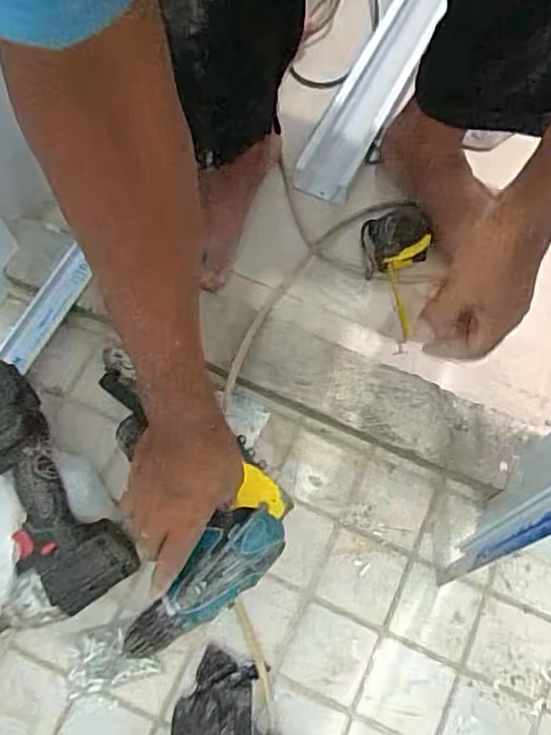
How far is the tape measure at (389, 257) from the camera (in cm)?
75.3
